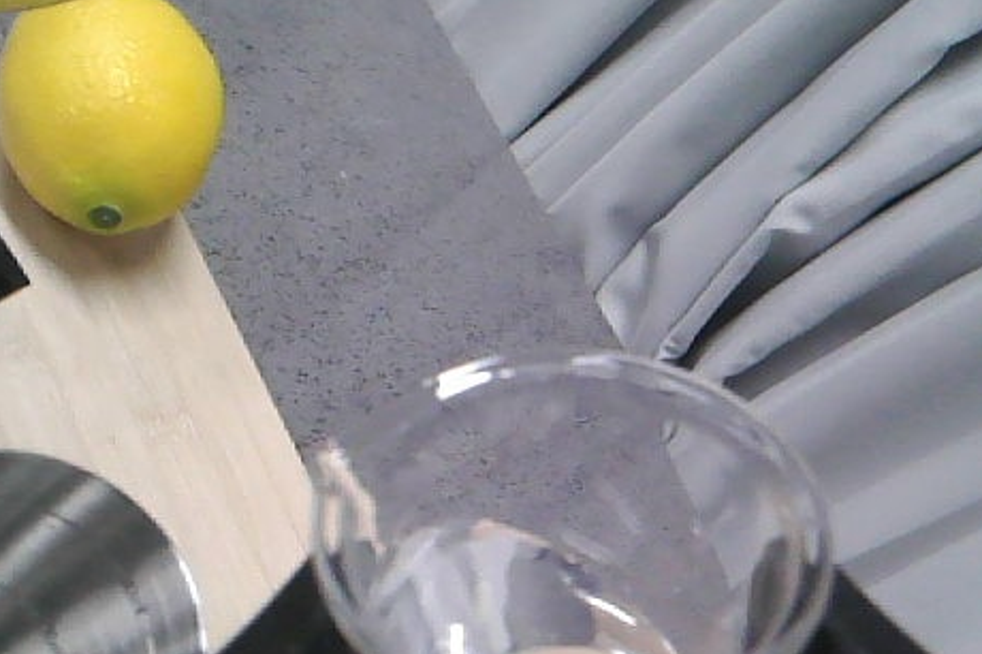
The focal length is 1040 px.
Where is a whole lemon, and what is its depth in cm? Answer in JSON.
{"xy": [109, 92], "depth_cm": 29.7}
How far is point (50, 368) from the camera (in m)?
0.300
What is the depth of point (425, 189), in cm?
57.8
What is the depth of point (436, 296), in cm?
52.5
